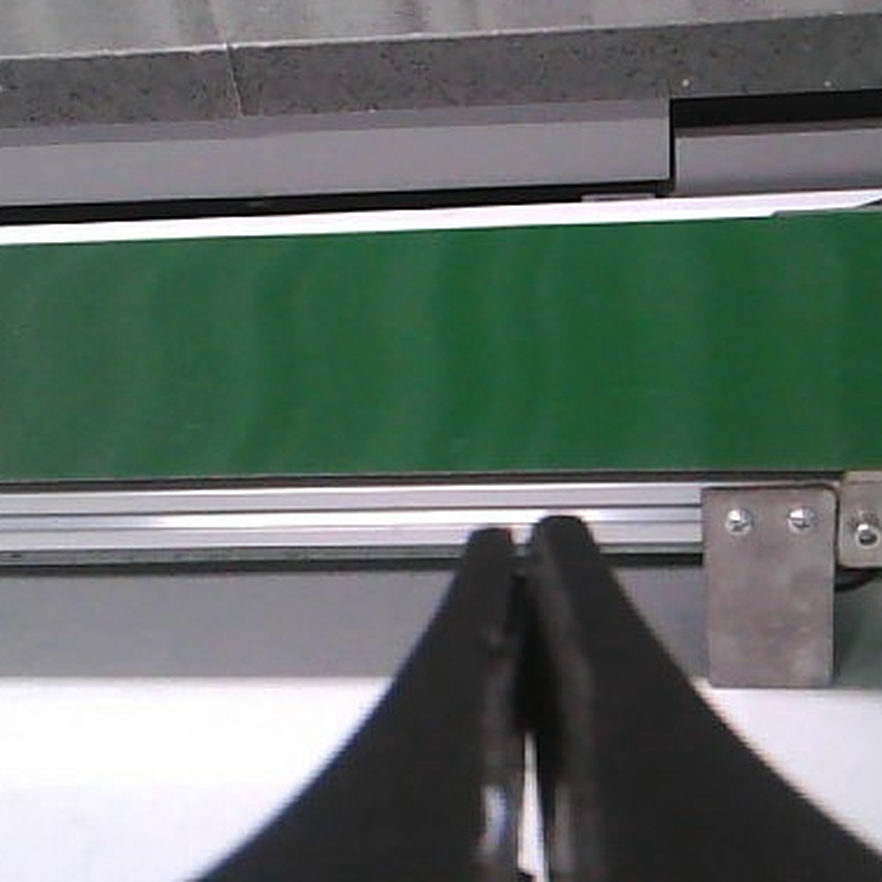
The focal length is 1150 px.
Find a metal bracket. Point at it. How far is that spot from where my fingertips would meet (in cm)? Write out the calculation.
Where the fingertips would meet: pixel (546, 610), depth ≈ 11.7 cm
Metal bracket: pixel (771, 533), depth ≈ 29.9 cm
Forward = object depth − fingertip depth = 29.9 − 11.7 = 18.2 cm
Right of the fingertips ≈ 6.3 cm
Down from the fingertips ≈ 3.0 cm
Total distance = √(forward² + right² + down²) = √(18.2² + 6.3² + 3.0²) = 19.5 cm
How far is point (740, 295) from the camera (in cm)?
37.7
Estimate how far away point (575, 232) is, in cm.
42.7
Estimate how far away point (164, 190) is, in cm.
63.9
